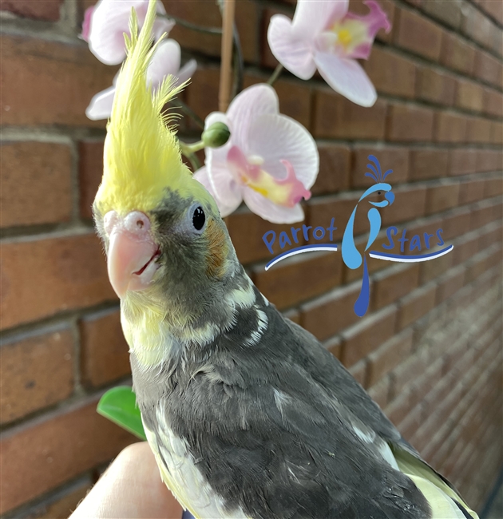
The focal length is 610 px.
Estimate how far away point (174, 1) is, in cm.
42.7
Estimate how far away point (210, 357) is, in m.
0.353
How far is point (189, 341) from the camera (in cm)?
35.1
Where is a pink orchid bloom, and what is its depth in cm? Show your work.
Pixel: (261, 159)
Endpoints: (245, 90), (275, 223)
Apparent size = √((275 − 245)² + (223 − 90)²) = 136 px
Physical size ≈ 8.0 cm
Distance from the camera = focal length × physical size ÷ apparent size = 610 × 8.0 ÷ 136 = 35.9 cm
